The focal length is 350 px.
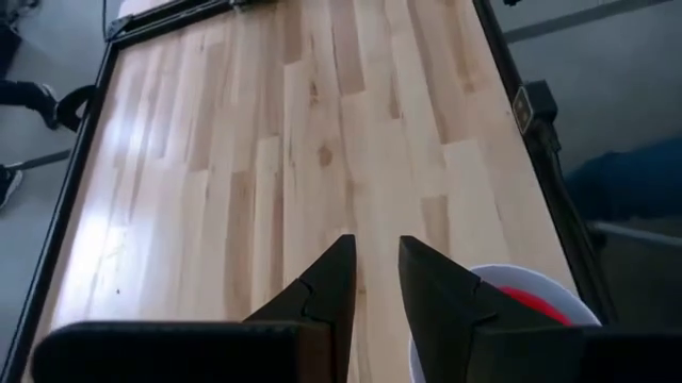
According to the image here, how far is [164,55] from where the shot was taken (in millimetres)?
708

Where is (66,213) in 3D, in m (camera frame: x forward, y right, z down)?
(0.603, -0.490, 0.032)

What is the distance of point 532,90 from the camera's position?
0.39 meters

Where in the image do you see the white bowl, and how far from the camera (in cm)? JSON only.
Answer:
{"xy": [533, 279], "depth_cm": 30.9}

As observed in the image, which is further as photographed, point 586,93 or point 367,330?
point 586,93

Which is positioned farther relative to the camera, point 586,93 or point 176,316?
point 586,93

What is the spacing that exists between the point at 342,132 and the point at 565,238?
1.014 feet

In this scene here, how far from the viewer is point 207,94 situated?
0.62 meters

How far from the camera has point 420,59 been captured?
1.695 ft

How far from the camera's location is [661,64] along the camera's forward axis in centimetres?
121.5

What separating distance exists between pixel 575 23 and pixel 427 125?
1.36 m

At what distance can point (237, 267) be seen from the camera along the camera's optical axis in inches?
18.51

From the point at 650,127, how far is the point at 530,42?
54.5 centimetres

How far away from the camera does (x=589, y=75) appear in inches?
50.25

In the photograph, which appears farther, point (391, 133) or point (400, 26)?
point (400, 26)

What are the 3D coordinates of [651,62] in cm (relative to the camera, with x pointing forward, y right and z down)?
(122.7, 110.6, -47.8)

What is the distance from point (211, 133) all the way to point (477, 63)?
432 mm

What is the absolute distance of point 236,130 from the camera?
568 mm
